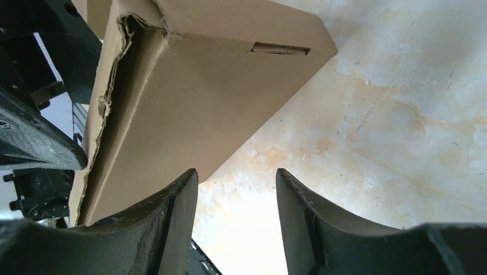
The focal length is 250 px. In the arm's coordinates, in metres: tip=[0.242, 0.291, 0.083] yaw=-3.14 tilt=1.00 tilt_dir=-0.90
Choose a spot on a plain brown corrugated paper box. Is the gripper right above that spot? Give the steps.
Plain brown corrugated paper box: at (208, 61)
Spot straight below the gripper: (298, 155)
Gap right in the image ~ 0.019 m (measured in the arm's xy plane; from this camera angle, the point appears left of the landing spot)
Gap up in the image ~ 0.058 m
Image right, in the arm's axes = (cos(yaw), sin(yaw)) = (cos(-3.14), sin(-3.14)) = (-1.000, -0.002)
Image up, in the arm's axes = (-sin(yaw), cos(yaw)) = (0.002, -1.000)
Move = gap right * image right + gap up * image up = 0.019 * (-1.000, -0.002) + 0.058 * (0.002, -1.000) = (-0.019, -0.058) m
Target = tip + move = (0.242, 0.291) + (-0.019, -0.058) = (0.223, 0.233) m
Distance to move = sqrt((-0.019)**2 + (-0.058)**2) = 0.061 m
Lined up (within 0.02 m)? 0.061 >= 0.02, so no
